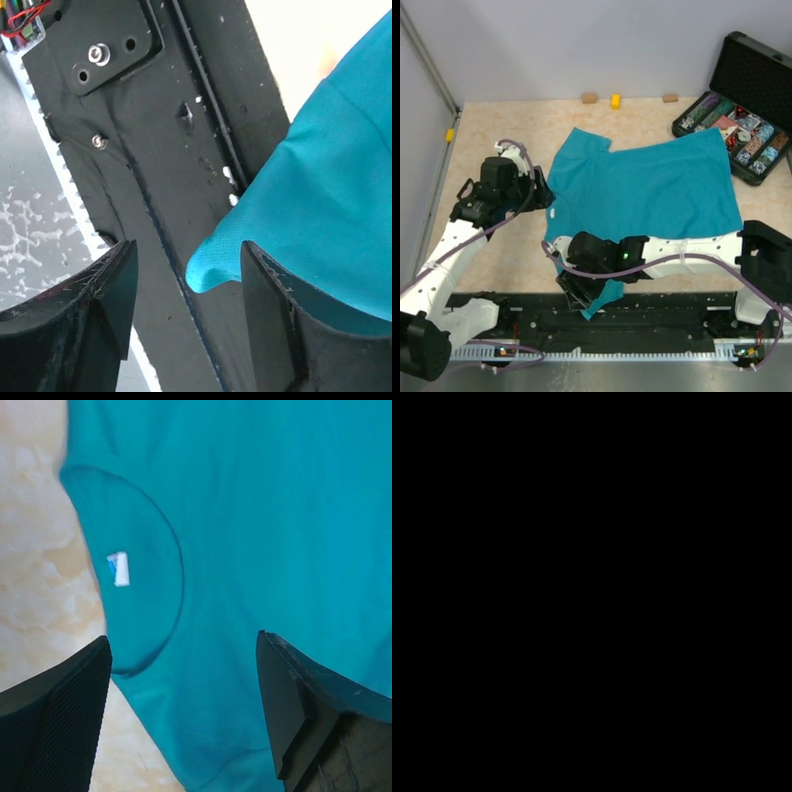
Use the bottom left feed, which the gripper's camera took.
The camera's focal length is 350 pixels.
The white label at (117, 569) is located 15.6 centimeters from the end effector's fingertips.
